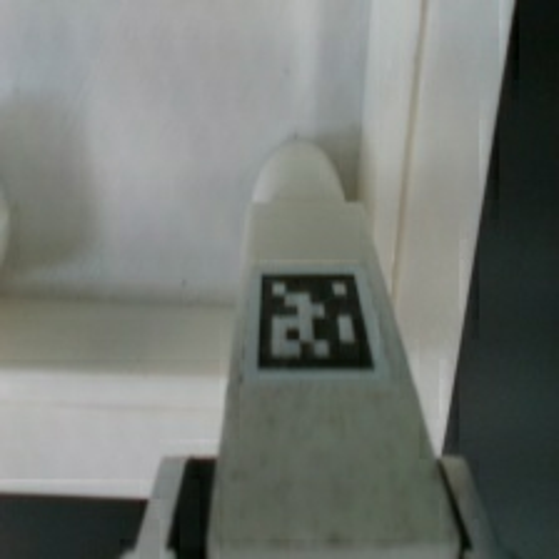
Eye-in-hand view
Question: If I'm looking through this camera, how far away is the spot at pixel (118, 467)? A rough figure will do.
Answer: 13 cm

Question: The spot at pixel (93, 455) is how far from the camera? A rough figure will do.
Answer: 13 cm

Question: Measure the straight-line distance from the spot at pixel (413, 228) to the spot at pixel (106, 440). A rough figure will do.
Answer: 10 cm

Question: At what distance from the camera does the spot at pixel (106, 440) appear? A rough figure will do.
Answer: 13 cm

Question: When you look at this photo, can you tell me which of the two, the spot at pixel (250, 28) or the spot at pixel (168, 278), is positioned farther away from the camera that took it?
Answer: the spot at pixel (168, 278)

Question: Tell me the depth offset from the spot at pixel (413, 228) to the spot at pixel (163, 238). A rough figure will do.
Answer: 3 cm

Question: Please determine how far apart the spot at pixel (250, 28) and the spot at pixel (118, 467) are. A rough figure will do.
Answer: 9 cm

